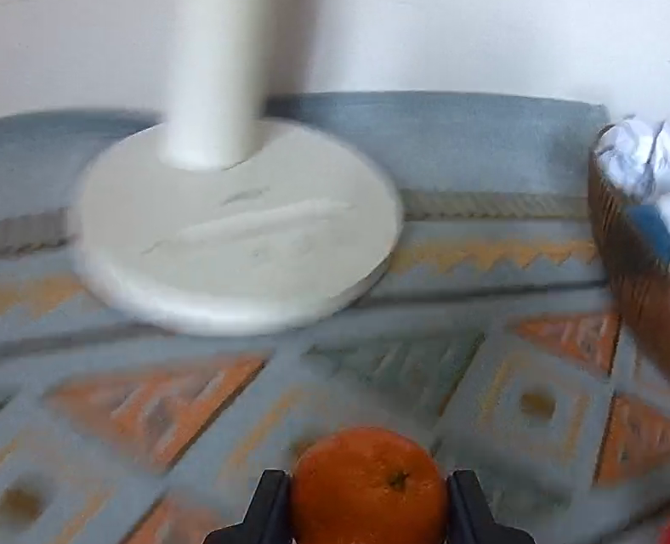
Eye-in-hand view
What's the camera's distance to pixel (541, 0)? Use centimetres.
31.7 centimetres
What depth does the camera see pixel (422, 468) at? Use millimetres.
108 millimetres
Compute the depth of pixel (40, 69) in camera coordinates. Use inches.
9.9 inches
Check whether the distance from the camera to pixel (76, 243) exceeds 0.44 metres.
no
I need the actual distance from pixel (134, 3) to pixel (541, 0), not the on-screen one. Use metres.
0.265 metres
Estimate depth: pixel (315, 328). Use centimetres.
20.5 centimetres
